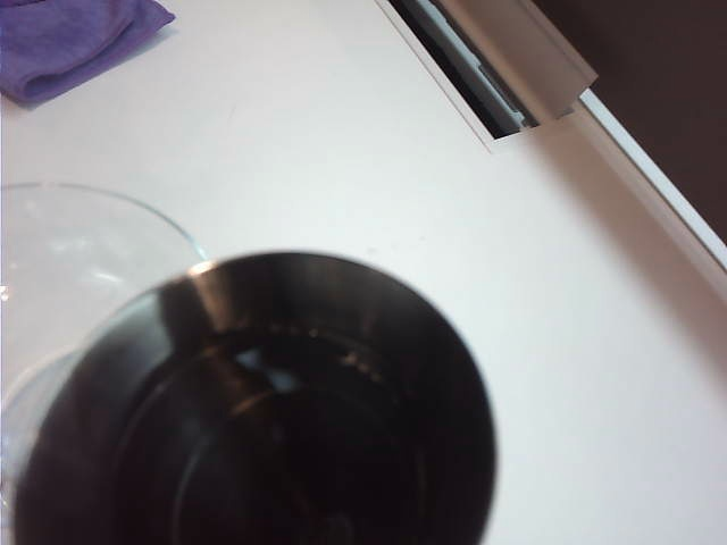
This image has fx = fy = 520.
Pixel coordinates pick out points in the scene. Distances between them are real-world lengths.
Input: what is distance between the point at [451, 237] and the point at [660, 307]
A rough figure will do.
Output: Somewhere around 19cm.
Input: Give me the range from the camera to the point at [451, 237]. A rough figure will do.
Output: It's roughly 40cm from the lens.
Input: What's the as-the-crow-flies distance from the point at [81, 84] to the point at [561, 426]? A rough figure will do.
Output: I'd say 40cm.
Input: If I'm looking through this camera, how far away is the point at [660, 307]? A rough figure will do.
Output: That's 43cm.
